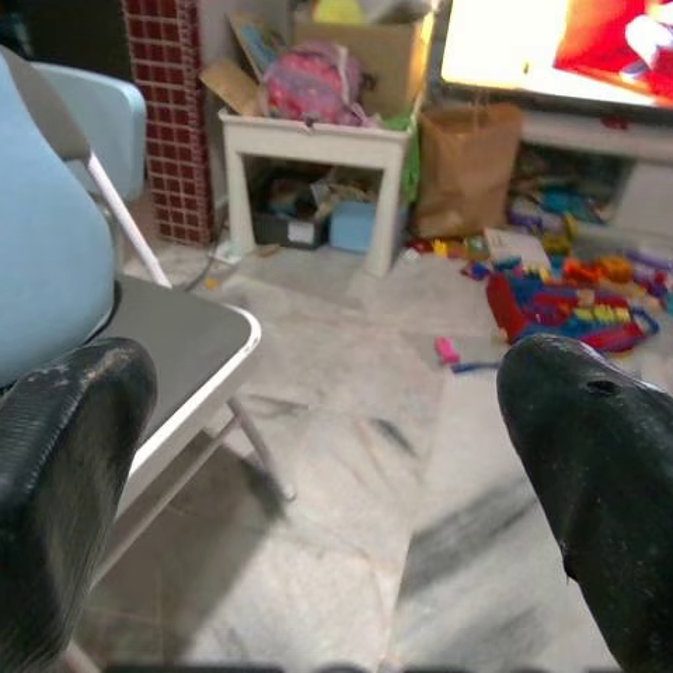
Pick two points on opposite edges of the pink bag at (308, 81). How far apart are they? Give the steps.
True size ≈ 24.3 cm
Endpoints: (263, 79), (360, 85)
Size in the image = sqrt((360 - 263)^2 + (85 - 79)^2) = 97 px
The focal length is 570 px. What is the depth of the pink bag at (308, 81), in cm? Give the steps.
Distance from the camera = focal length * true size / size in the image = 570 * 24.3 / 97 = 142.8 cm
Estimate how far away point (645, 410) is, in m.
0.07
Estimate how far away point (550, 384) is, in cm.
8.7
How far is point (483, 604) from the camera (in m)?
0.87
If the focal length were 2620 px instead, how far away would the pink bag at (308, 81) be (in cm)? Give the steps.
Distance from the camera = focal length * true size / size in the image = 2620 * 24.3 / 97 = 656.4 cm
